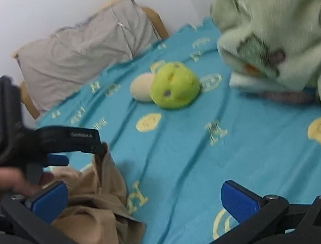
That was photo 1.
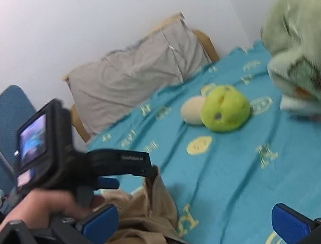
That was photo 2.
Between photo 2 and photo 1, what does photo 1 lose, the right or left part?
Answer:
left
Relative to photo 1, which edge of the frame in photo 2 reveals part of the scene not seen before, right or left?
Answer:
left
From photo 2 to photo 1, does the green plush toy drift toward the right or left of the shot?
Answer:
left
